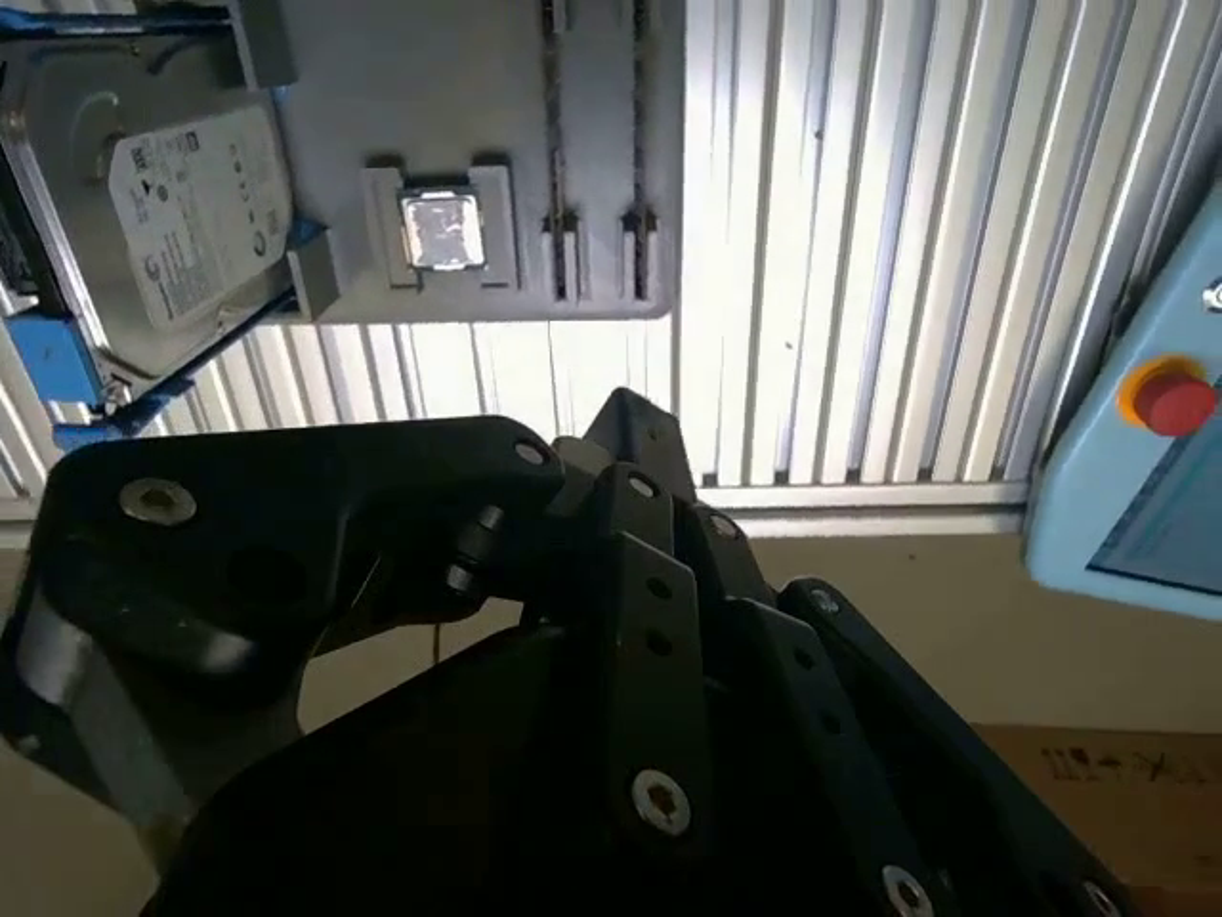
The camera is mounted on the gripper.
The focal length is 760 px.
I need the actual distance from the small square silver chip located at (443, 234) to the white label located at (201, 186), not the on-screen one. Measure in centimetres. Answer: About 9.9 cm, straight-line.
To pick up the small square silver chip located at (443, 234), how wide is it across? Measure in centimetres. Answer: roughly 3.4 cm
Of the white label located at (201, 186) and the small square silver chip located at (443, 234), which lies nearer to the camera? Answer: Looks like the white label.
